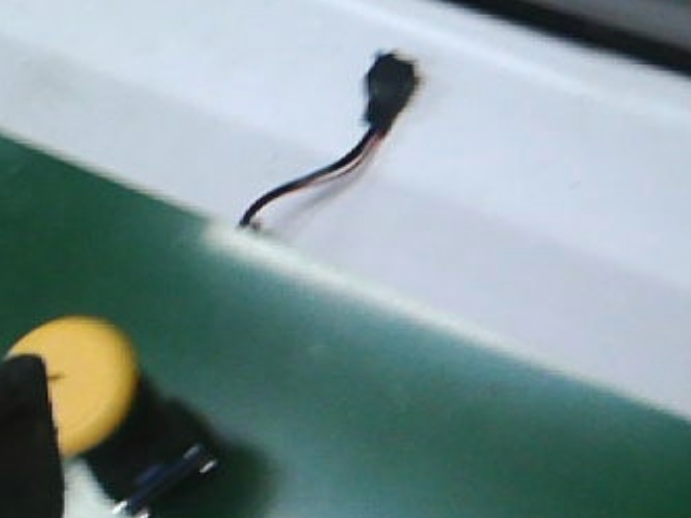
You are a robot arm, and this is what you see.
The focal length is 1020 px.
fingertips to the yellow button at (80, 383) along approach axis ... 13.3cm.
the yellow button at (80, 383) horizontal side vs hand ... Left.
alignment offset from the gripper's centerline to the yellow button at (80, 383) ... 8.6cm to the left, 8.4cm down.
